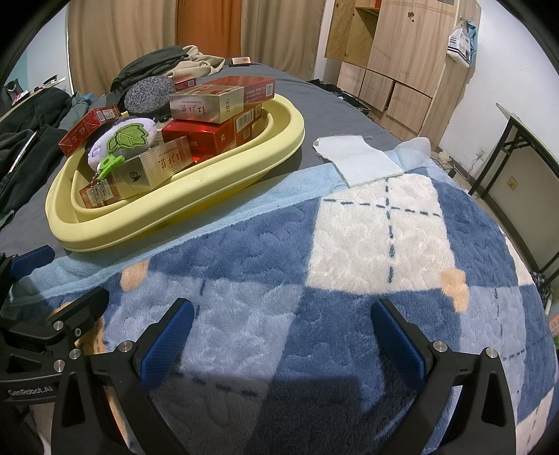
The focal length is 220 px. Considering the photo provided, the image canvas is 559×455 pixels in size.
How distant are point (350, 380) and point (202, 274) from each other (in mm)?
99

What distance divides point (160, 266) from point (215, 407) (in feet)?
0.283

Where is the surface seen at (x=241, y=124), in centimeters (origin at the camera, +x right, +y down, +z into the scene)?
(-3.2, -9.1, 15.3)

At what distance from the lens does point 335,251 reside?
0.443 feet

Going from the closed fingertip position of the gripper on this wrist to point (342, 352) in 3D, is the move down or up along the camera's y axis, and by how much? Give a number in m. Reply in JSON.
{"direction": "down", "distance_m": 0.021}

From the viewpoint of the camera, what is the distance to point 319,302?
115mm

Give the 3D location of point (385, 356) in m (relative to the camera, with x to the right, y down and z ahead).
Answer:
(0.055, 0.061, 0.096)

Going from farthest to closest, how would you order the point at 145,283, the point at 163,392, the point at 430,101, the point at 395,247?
the point at 430,101 → the point at 395,247 → the point at 145,283 → the point at 163,392

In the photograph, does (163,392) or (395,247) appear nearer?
(163,392)

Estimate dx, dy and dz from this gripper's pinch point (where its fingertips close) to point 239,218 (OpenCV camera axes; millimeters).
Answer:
(-29, -52, 15)

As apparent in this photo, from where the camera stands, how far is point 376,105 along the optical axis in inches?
53.73

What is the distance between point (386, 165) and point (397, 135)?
5.078 ft

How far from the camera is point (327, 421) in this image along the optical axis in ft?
0.252

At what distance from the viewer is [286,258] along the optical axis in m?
0.130

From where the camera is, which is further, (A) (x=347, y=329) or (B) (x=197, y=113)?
(B) (x=197, y=113)

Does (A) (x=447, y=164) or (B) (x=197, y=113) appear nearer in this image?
(B) (x=197, y=113)

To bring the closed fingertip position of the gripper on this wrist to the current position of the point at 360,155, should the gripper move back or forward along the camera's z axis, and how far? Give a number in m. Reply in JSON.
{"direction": "forward", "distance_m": 0.068}

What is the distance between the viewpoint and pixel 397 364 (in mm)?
79

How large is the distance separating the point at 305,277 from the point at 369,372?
65 mm

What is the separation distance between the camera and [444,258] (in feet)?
0.438

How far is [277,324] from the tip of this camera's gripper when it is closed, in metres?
0.024

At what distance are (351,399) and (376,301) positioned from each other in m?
0.054

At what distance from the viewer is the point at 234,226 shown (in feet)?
0.459

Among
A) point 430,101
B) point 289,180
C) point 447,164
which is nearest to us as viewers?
point 289,180

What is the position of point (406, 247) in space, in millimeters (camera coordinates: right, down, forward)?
(89, 5, 139)

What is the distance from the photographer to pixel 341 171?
0.181 m

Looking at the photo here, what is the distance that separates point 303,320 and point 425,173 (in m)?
0.205
